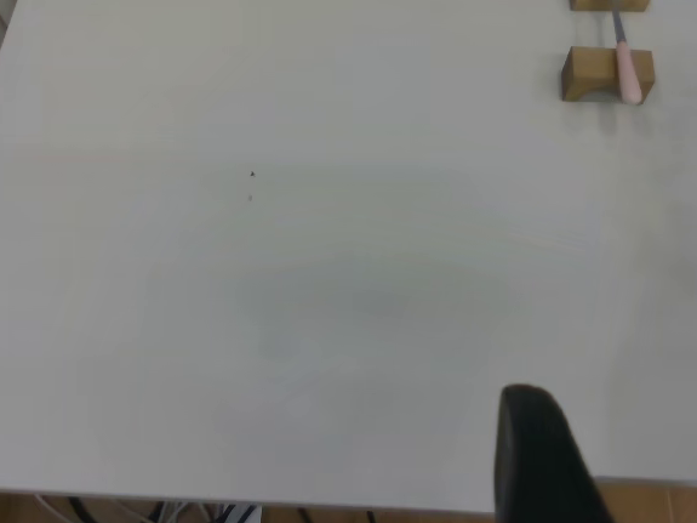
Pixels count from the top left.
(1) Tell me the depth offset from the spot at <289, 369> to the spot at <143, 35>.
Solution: The difference in camera distance, the spot at <143, 35> minus the spot at <289, 369>, is 13 centimeters.
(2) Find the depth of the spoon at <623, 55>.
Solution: Along the camera's viewing axis, the spoon at <623, 55> is 55 centimeters out.
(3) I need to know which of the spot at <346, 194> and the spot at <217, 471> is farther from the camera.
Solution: Of the spot at <346, 194> and the spot at <217, 471>, the more remote from the camera is the spot at <346, 194>.
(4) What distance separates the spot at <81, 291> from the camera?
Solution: Seen from the camera, the spot at <81, 291> lies at a depth of 52 centimeters.
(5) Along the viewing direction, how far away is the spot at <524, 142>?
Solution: Measured from the camera, the spot at <524, 142> is 56 centimeters away.
